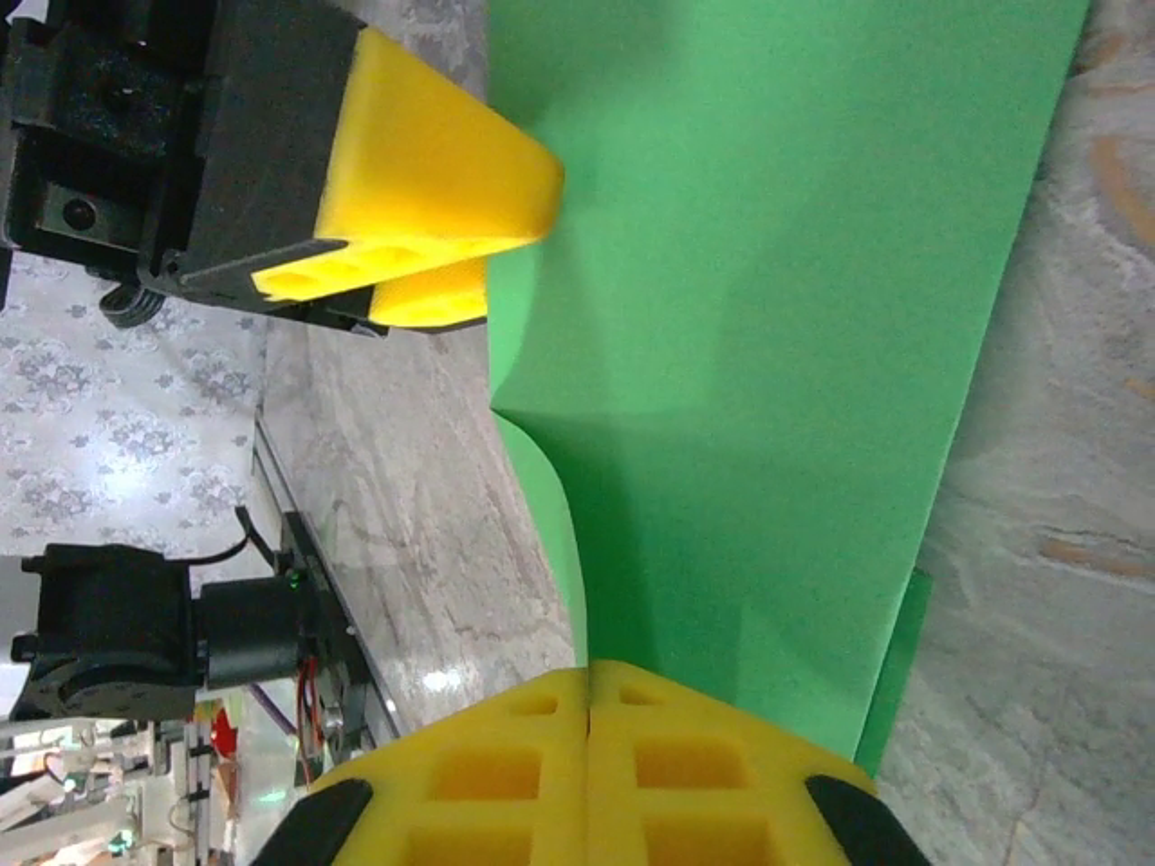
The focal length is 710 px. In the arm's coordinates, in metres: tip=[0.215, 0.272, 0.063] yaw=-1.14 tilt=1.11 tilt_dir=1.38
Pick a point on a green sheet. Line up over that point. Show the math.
Green sheet: pixel (735, 341)
Where the gripper would land: (794, 662)
Gap right in the picture ≈ -0.002 m
Gap up in the picture ≈ 0.051 m
Picture right, in the arm's axes = (cos(yaw), sin(yaw)) = (cos(-1.14), sin(-1.14)) = (0.418, -0.909)
Picture up, in the arm's axes = (-sin(yaw), cos(yaw)) = (0.909, 0.418)
Move = gap right * picture right + gap up * picture up = -0.002 * (0.418, -0.909) + 0.051 * (0.909, 0.418) = (0.046, 0.023) m
Goal = tip + move = (0.215, 0.272) + (0.046, 0.023) = (0.261, 0.295) m
Distance to move = sqrt(0.046^2 + 0.023^2) = 0.051 m
Already lined up (within 0.02 m)? 0.051 >= 0.02, so no
